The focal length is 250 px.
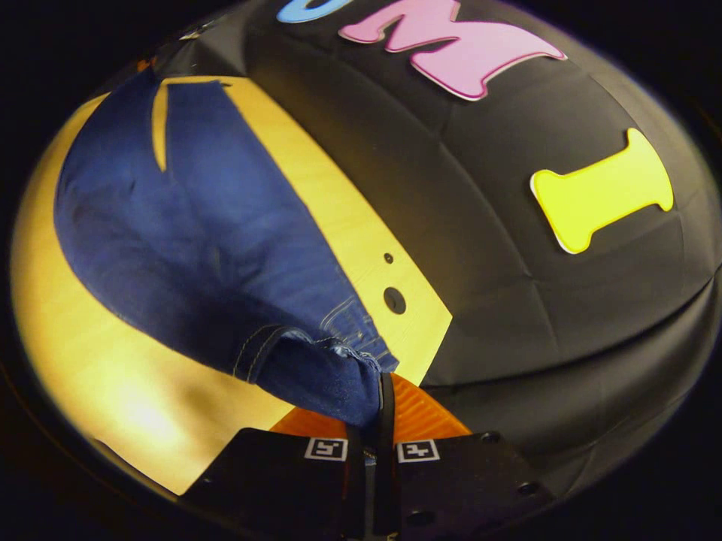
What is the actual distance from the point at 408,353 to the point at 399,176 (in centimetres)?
34.9

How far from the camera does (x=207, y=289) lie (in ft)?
0.69

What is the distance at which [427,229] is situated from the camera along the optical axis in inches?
16.78

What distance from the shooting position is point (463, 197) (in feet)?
1.13

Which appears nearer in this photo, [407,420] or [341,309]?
[407,420]

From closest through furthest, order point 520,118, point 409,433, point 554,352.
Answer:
point 409,433 < point 520,118 < point 554,352

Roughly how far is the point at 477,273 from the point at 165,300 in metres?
0.46

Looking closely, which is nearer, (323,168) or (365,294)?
(365,294)

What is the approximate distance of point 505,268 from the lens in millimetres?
360

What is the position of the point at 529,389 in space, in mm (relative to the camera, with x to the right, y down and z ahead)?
(396, 316, 397)

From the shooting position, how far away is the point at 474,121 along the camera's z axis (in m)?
0.25

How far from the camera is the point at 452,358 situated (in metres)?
0.54

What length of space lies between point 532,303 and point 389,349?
274 millimetres

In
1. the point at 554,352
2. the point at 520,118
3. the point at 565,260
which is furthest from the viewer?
the point at 554,352

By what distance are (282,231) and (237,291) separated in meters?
0.12

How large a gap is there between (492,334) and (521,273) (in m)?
0.18

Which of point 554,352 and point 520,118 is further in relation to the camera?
point 554,352

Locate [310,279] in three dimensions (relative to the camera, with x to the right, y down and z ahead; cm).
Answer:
(-6.6, 1.3, 31.4)

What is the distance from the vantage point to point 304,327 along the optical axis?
270 mm

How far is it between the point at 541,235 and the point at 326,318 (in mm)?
343

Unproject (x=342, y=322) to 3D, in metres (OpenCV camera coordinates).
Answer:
(-0.025, 0.078, 0.311)

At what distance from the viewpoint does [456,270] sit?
0.43 metres

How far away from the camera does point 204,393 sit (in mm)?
164
